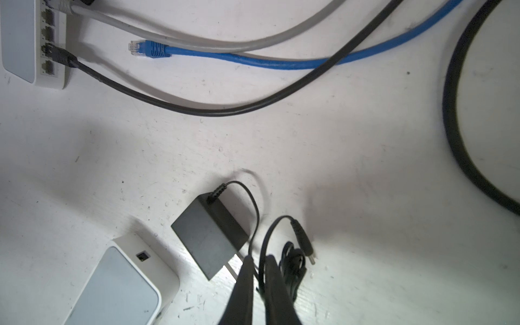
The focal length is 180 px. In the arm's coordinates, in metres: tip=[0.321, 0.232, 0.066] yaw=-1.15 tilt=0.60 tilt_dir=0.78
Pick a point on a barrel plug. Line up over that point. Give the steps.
Barrel plug: pixel (302, 239)
Spot straight below the gripper: (273, 233)
Offset right in the picture ≈ 0.023 m
Offset up in the picture ≈ 0.000 m
Picture right, in the arm's axes = (cos(yaw), sin(yaw)) = (cos(-1.15), sin(-1.15)) = (0.408, -0.913)
Picture up, in the arm's axes = (-sin(yaw), cos(yaw)) = (0.913, 0.408)
Move = offset right × picture right + offset up × picture up = 0.023 × (0.408, -0.913) + 0.000 × (0.913, 0.408) = (0.009, -0.021) m
New position = tip + move = (0.321, 0.232) + (0.009, -0.021) = (0.330, 0.211) m
Length of the move = √(0.009² + (-0.021)²) = 0.023 m
Already lined up (within 0.02 m)? 0.023 ≥ 0.02, so no
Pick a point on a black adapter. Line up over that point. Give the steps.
Black adapter: pixel (208, 233)
Spot straight below the gripper: (273, 233)
Offset right in the picture ≈ -0.044 m
Offset up in the picture ≈ 0.003 m
Picture right, in the arm's axes = (cos(yaw), sin(yaw)) = (cos(-1.15), sin(-1.15)) = (0.408, -0.913)
Picture up, in the arm's axes = (-sin(yaw), cos(yaw)) = (0.913, 0.408)
Move = offset right × picture right + offset up × picture up = -0.044 × (0.408, -0.913) + 0.003 × (0.913, 0.408) = (-0.015, 0.041) m
New position = tip + move = (0.321, 0.232) + (-0.015, 0.041) = (0.306, 0.273) m
Length of the move = √((-0.015)² + 0.041²) = 0.044 m
Already lined up (within 0.02 m)? 0.044 ≥ 0.02, so no
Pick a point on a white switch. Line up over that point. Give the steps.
White switch: pixel (124, 283)
Spot straight below the gripper: (273, 233)
Offset right in the picture ≈ -0.123 m
Offset up in the picture ≈ -0.039 m
Picture right, in the arm's axes = (cos(yaw), sin(yaw)) = (cos(-1.15), sin(-1.15)) = (0.408, -0.913)
Picture up, in the arm's axes = (-sin(yaw), cos(yaw)) = (0.913, 0.408)
Move = offset right × picture right + offset up × picture up = -0.123 × (0.408, -0.913) + (-0.039) × (0.913, 0.408) = (-0.086, 0.096) m
New position = tip + move = (0.321, 0.232) + (-0.086, 0.096) = (0.235, 0.328) m
Length of the move = √((-0.086)² + 0.096²) = 0.129 m
Already lined up (within 0.02 m)? 0.129 ≥ 0.02, so no
